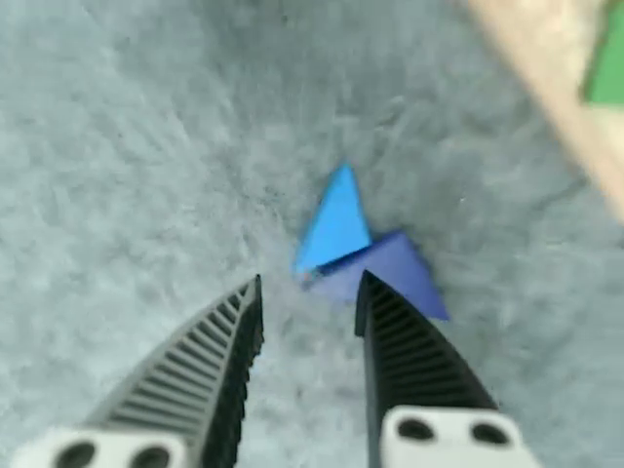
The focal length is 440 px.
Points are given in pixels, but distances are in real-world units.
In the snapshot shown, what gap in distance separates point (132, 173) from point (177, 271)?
0.147 feet

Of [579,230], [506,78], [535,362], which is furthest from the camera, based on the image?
[535,362]

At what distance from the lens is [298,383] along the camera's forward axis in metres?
0.214

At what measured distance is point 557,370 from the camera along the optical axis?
0.213 m

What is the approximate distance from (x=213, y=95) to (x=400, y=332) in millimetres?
113

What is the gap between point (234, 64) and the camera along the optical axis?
0.161m

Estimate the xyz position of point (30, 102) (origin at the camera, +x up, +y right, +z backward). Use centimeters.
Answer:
(5.0, -10.5, -16.6)

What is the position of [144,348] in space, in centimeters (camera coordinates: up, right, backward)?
(-5.3, -7.7, -20.4)

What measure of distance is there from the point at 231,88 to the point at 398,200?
0.256 ft

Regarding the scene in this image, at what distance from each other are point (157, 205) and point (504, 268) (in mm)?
149

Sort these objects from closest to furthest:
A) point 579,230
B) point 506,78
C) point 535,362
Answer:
point 506,78 → point 579,230 → point 535,362

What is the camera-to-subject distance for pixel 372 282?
4.81 inches

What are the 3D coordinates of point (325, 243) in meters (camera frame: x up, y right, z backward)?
(-0.003, 0.006, -0.181)

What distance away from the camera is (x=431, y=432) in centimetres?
7.4

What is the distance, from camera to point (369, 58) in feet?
0.527

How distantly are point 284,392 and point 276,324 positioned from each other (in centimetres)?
4.0

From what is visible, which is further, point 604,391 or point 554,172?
point 604,391

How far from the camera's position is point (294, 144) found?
171 mm

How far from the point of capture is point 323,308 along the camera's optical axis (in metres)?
0.198

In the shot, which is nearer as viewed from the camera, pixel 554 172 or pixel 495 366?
pixel 554 172

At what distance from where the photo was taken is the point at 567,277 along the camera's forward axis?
0.636 ft

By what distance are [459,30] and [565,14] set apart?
0.118 feet

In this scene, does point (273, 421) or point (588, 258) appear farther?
point (273, 421)
